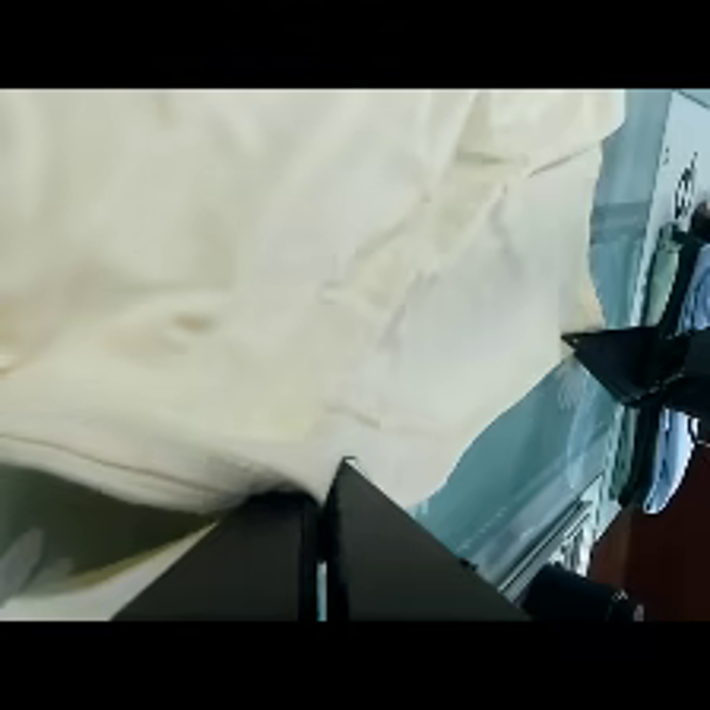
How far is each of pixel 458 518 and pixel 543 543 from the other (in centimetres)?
21.2

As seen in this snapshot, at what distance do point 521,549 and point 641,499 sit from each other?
0.354 metres

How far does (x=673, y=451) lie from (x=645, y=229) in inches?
11.92

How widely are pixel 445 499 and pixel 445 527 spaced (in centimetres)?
2.3

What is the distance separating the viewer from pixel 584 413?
775 millimetres

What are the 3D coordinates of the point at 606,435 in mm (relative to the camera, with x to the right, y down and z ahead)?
(312, 78, 860)

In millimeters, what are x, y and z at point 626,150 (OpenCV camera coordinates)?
(276, -203, 712)

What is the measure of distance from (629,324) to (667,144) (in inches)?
7.83

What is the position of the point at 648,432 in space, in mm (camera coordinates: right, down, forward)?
(396, 82, 950)

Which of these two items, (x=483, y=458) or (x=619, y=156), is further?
(x=619, y=156)

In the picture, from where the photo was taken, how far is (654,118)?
76.8 cm

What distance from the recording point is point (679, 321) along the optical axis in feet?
2.986

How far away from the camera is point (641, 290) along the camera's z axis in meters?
0.858

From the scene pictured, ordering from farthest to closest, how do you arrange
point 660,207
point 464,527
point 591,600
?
point 660,207 → point 591,600 → point 464,527

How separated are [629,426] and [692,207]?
30.1 cm

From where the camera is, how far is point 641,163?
0.759m

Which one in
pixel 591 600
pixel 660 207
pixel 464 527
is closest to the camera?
pixel 464 527

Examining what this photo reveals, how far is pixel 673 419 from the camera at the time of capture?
0.942 metres

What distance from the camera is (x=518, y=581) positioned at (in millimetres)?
680

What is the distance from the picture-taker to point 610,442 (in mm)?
881

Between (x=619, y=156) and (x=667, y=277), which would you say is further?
(x=667, y=277)

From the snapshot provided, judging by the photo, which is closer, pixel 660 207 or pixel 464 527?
pixel 464 527

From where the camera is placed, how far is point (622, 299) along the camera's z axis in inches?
31.58
